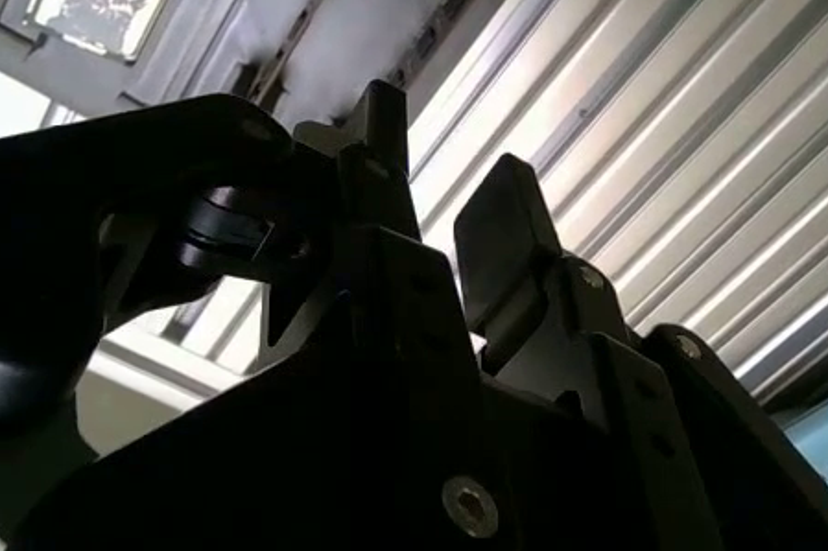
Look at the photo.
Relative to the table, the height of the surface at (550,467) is 0.182 m.
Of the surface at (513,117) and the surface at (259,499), the surface at (259,499) is higher.
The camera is 0.235 m above the table.
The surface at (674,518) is 0.191 m above the table.
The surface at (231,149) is 0.142 m above the table.
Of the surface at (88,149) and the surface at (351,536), the surface at (351,536) is higher.
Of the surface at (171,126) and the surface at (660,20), the surface at (171,126) is higher.
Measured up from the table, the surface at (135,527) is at 0.199 m.
